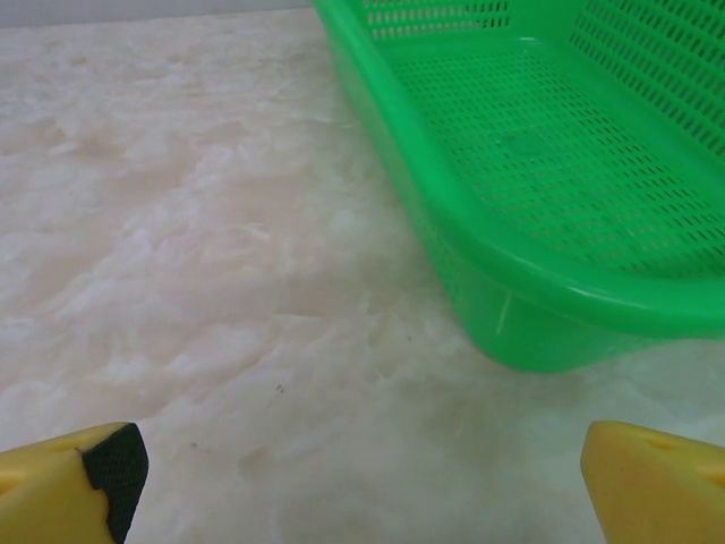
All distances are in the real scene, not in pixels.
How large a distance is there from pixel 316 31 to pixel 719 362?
1.331 ft

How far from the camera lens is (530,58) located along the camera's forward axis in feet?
1.24

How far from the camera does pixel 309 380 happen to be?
190 mm

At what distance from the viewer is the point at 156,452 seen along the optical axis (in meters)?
0.17

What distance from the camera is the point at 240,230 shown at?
0.811 feet

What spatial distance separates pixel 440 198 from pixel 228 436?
123 mm

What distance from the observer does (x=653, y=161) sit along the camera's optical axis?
28.9cm

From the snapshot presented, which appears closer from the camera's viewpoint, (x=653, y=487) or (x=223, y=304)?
(x=653, y=487)

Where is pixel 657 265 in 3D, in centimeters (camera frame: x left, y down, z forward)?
(-15.5, -0.6, 23.2)

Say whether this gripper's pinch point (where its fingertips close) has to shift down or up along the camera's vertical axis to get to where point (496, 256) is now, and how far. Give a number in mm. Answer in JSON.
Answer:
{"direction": "up", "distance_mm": 41}

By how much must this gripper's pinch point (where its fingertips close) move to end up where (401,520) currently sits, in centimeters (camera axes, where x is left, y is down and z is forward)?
(-1.3, 5.1, 6.3)

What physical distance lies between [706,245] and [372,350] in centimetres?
19.5

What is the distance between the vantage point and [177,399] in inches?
7.21

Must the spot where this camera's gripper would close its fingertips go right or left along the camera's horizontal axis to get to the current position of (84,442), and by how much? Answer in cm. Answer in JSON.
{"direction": "left", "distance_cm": 5.1}

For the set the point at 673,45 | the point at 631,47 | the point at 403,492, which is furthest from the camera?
the point at 631,47

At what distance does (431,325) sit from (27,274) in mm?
204

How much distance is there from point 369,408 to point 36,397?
0.453 feet

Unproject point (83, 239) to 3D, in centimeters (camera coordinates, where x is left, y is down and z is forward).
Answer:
(15.2, -2.0, 24.0)

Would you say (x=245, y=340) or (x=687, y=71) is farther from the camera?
(x=687, y=71)

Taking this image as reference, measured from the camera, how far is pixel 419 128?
14.2cm

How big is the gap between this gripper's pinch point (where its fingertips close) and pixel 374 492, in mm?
81

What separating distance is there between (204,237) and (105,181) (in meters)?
0.09

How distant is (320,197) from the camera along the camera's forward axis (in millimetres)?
266

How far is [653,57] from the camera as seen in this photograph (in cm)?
30.7

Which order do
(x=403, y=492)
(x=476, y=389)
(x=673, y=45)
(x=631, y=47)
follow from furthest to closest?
(x=631, y=47)
(x=673, y=45)
(x=476, y=389)
(x=403, y=492)

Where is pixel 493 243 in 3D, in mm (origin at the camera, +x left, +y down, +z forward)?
(-34, -9, 115)

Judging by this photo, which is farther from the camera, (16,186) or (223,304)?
(16,186)
